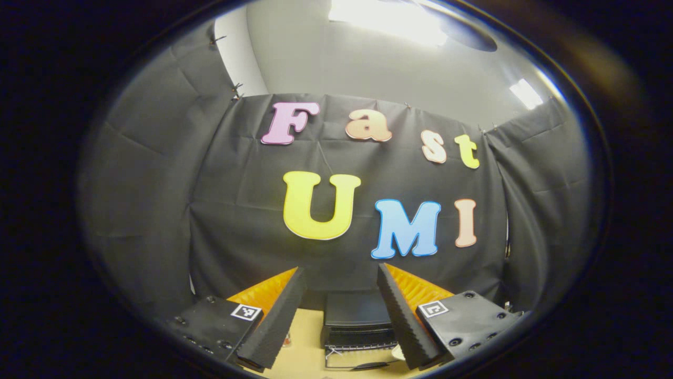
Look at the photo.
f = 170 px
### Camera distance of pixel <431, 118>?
0.929 meters

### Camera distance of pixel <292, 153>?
0.816 meters

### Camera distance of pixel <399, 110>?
0.925 meters

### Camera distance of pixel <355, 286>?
0.653 meters

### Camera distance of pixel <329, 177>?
0.788 meters

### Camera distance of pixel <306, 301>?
0.632 meters

